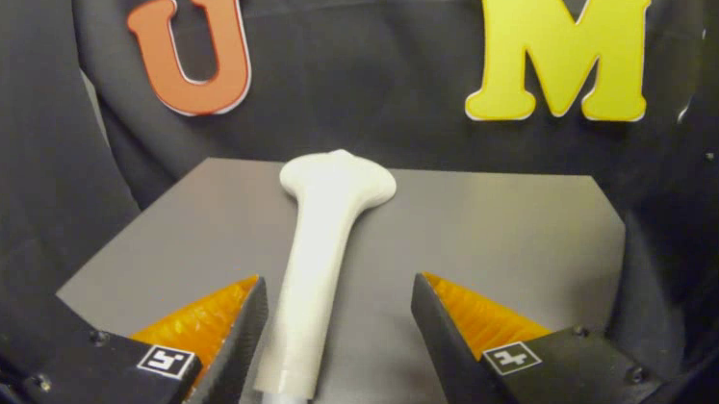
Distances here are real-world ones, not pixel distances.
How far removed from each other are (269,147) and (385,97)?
219 mm

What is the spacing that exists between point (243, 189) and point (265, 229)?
0.08 metres

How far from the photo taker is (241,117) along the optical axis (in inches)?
18.73

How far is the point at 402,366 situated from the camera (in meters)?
0.15

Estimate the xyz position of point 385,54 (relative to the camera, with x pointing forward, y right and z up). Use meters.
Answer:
(0.388, 0.040, 0.235)

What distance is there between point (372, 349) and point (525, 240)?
14.9cm

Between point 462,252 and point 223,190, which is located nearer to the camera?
point 462,252

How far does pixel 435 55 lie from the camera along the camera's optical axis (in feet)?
1.27

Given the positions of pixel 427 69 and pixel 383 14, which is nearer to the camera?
pixel 383 14

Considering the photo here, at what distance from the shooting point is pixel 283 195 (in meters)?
0.29

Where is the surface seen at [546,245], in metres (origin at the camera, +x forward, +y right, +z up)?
(0.211, 0.147, -0.045)

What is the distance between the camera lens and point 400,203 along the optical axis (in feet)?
0.90

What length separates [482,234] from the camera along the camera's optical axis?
9.12 inches

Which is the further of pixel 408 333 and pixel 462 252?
pixel 462 252

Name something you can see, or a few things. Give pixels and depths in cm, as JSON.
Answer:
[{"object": "grey bench", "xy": [506, 232], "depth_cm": 23.0}]

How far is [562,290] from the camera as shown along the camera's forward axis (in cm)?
17.2

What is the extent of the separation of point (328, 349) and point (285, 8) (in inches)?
18.20

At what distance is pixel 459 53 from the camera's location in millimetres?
382
